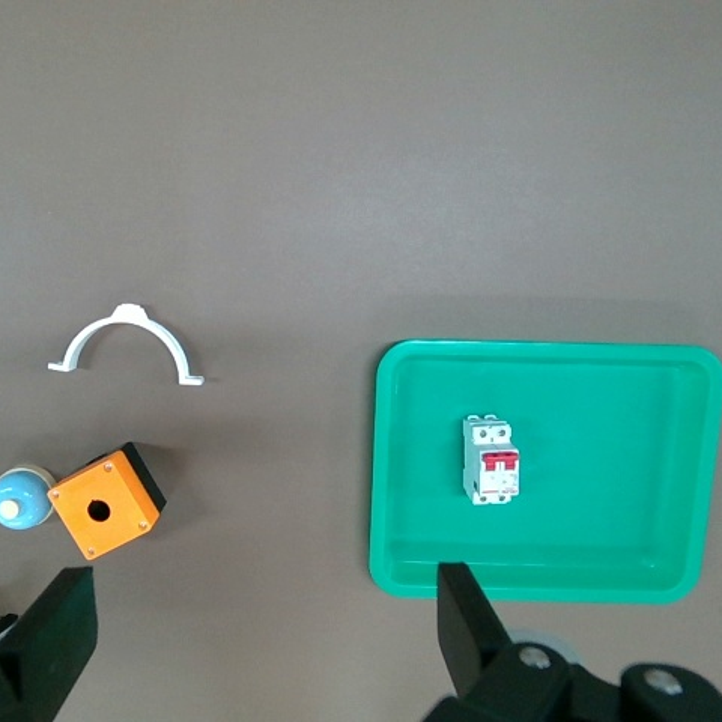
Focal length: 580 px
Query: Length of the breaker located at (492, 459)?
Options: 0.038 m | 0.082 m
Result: 0.082 m
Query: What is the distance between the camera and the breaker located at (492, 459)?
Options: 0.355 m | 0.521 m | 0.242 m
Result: 0.521 m
